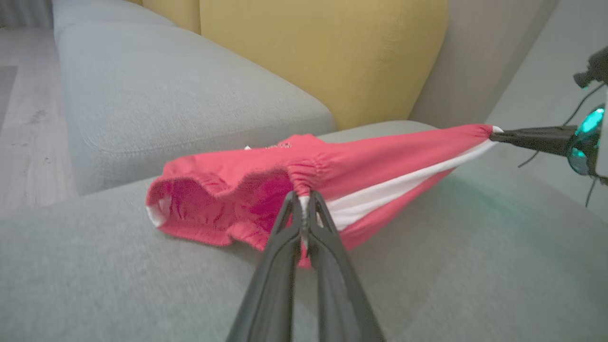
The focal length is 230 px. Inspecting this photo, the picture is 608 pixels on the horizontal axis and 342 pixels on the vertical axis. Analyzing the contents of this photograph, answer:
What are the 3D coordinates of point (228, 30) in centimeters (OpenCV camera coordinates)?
(-33.3, -66.9, 100.3)

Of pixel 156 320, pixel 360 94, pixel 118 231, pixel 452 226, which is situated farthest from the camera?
pixel 360 94

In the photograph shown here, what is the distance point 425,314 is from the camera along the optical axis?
0.579 ft

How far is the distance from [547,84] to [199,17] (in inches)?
60.51

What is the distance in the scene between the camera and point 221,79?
21.92 inches

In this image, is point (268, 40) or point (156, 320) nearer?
point (156, 320)

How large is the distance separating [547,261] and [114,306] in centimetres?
42.9

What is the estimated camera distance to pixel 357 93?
24.86 inches

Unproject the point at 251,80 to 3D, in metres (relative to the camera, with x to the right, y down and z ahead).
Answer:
(-0.136, -0.263, 0.599)

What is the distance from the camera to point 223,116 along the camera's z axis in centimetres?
45.1

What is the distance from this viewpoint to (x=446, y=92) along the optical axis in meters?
0.734

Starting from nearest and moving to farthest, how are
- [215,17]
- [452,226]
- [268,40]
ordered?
[452,226] → [268,40] → [215,17]

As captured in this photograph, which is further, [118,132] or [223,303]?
[118,132]

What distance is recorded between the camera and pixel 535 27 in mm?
605

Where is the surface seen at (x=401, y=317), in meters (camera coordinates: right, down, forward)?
(0.073, 0.102, 0.172)

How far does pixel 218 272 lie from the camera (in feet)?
0.573

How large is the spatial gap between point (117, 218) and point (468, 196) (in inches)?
16.47

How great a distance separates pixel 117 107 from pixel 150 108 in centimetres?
5.5

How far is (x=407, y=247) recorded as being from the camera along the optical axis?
22.6 cm

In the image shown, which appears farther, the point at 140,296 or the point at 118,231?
the point at 118,231

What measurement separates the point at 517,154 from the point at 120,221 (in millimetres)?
1154

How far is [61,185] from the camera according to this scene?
67.9 centimetres

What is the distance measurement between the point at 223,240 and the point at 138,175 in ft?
0.819
